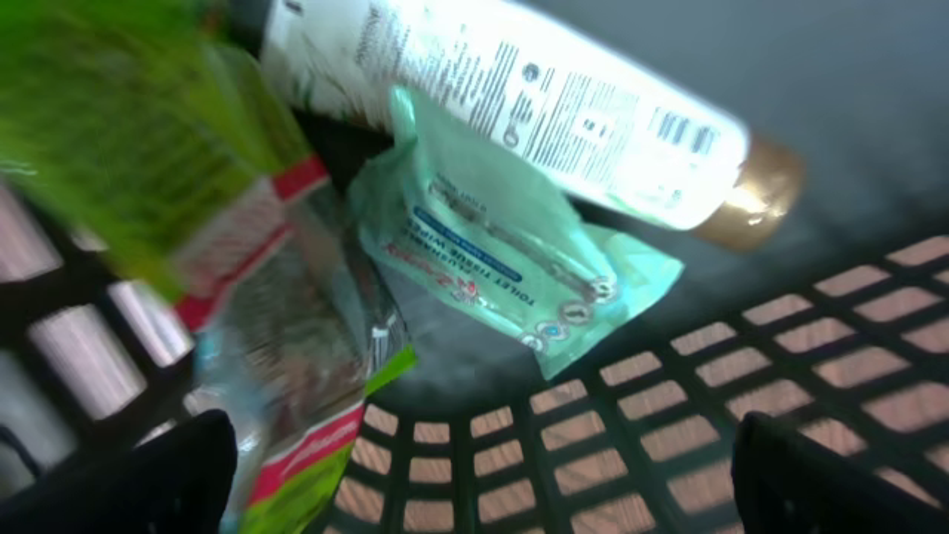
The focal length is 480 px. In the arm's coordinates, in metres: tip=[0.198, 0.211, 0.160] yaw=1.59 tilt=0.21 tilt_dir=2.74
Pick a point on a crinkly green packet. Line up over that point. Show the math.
Crinkly green packet: pixel (469, 221)
Going straight down, the gripper lands at: (452, 281)
Gap right in the picture ~ 0.006 m
Gap up in the picture ~ 0.026 m
Picture right, in the arm's axes = (cos(yaw), sin(yaw)) = (cos(1.59), sin(1.59)) = (-0.019, 1.000)
Picture up, in the arm's axes = (-sin(yaw), cos(yaw)) = (-1.000, -0.019)
Move = gap right * picture right + gap up * picture up = 0.006 * (-0.019, 1.000) + 0.026 * (-1.000, -0.019) = (-0.026, 0.006) m
New position = tip + move = (0.198, 0.211) + (-0.026, 0.006) = (0.172, 0.217) m
Distance to move = sqrt((-0.026)**2 + 0.006**2) = 0.027 m
Already lined up (within 0.02 m)? 0.027 >= 0.02, so no
